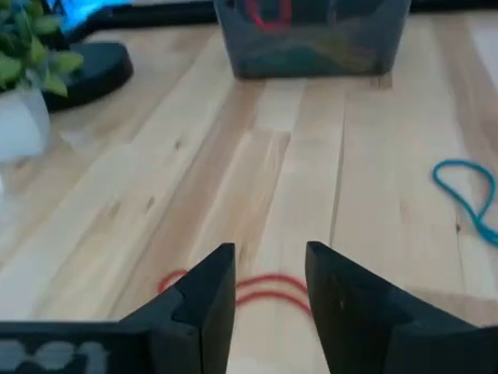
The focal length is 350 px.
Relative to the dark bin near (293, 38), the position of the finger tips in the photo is lower.
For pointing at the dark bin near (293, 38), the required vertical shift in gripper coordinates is up.
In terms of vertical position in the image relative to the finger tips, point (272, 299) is further down.
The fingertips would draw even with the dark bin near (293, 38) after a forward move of 29 cm.
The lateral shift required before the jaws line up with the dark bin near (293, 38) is 4 cm right.
